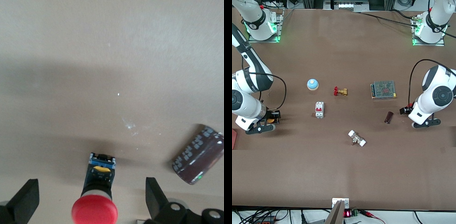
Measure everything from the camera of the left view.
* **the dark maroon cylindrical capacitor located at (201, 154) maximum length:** 6.1 cm
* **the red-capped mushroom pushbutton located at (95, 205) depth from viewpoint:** 14.6 cm
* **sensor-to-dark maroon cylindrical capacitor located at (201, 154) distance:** 18.4 cm
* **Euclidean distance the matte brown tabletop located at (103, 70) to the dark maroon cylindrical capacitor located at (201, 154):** 13.2 cm
